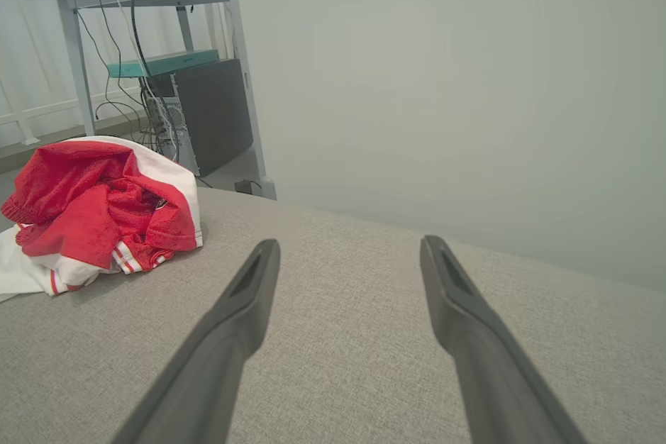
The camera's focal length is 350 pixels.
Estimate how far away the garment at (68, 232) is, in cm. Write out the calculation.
True size ≈ 14.8 cm
Endpoints: (47, 145), (82, 286)
Size in pixels = sqrt((82 - 47)^2 + (286 - 145)^2) = 145 px
Depth = focal length * true size / size in pixels = 350 * 14.8 / 145 = 35.7 cm
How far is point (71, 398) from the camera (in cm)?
24.5
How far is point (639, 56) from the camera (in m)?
0.461
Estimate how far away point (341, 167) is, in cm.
76.6
